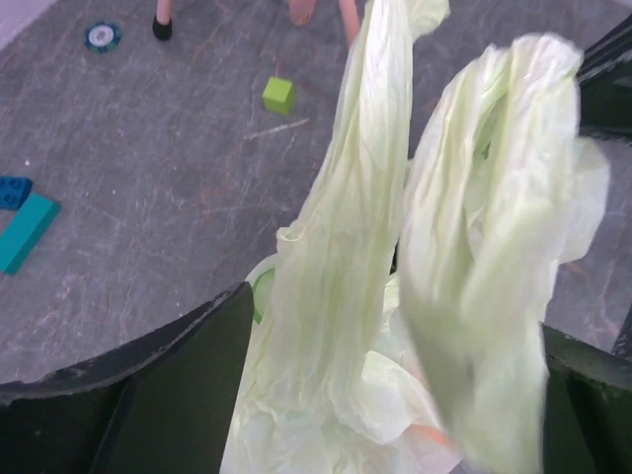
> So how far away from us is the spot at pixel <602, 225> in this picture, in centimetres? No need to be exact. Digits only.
40
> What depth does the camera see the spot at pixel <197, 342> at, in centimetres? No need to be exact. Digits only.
10
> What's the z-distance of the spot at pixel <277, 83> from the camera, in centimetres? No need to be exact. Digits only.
44
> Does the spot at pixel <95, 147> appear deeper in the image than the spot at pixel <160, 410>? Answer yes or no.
Yes.
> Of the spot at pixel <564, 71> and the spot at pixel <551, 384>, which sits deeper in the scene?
spot at pixel <564, 71>
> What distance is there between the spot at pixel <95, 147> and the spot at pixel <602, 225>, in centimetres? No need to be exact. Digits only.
52
